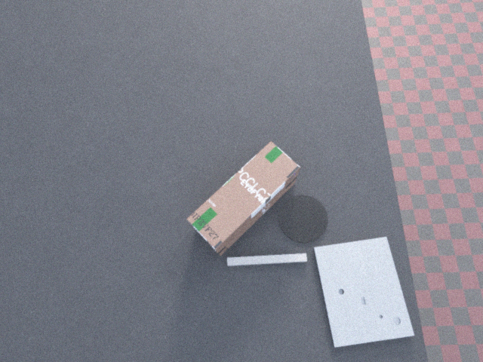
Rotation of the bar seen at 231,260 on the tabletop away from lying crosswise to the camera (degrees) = 3
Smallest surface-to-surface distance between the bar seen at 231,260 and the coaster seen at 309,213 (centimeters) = 2.0
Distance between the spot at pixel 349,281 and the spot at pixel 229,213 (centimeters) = 23.4
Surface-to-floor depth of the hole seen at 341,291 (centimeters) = 1.1
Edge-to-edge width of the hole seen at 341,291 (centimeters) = 0.9
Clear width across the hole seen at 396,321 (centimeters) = 1.2
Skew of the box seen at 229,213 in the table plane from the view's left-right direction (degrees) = 44
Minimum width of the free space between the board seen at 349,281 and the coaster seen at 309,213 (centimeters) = 1.1
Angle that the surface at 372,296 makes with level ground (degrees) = 0
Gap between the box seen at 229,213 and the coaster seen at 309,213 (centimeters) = 1.3
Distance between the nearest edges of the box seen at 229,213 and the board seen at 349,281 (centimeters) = 10.5
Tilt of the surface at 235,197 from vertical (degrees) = 90
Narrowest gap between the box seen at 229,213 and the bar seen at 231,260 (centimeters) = 1.2
